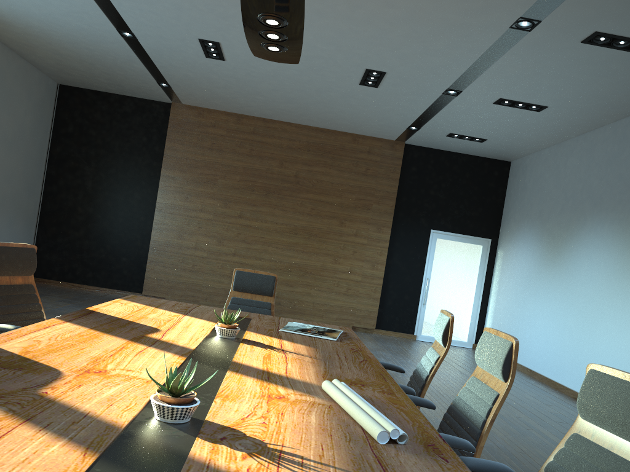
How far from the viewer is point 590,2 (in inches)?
174

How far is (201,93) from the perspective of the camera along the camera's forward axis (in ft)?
30.1

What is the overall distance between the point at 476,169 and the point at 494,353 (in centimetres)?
861

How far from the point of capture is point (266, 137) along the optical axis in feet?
33.5

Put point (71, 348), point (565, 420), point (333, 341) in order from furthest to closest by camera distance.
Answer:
1. point (565, 420)
2. point (333, 341)
3. point (71, 348)

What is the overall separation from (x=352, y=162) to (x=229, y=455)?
925 cm

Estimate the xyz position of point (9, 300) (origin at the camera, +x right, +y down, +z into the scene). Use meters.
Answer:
(-1.88, 0.24, 3.35)

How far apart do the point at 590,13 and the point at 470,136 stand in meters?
4.57

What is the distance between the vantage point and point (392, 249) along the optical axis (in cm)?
1049

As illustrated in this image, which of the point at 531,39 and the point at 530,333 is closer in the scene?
the point at 531,39

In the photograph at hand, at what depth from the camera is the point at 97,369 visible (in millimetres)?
2037

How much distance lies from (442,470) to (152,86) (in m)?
9.02

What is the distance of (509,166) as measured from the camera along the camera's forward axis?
10.6m

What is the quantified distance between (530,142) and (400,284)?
343 cm

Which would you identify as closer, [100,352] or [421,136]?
[100,352]

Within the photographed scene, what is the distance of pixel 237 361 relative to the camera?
255 cm

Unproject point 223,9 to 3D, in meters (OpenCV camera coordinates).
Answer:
(-0.96, -2.62, 5.67)

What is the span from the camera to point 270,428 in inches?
66.0

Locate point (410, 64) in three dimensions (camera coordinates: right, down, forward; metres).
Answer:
(1.11, -2.30, 6.39)

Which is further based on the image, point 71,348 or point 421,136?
point 421,136

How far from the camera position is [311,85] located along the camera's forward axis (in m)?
7.75

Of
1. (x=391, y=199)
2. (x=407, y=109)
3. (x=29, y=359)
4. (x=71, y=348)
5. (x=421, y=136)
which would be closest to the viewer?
(x=29, y=359)

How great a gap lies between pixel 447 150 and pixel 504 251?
221 centimetres
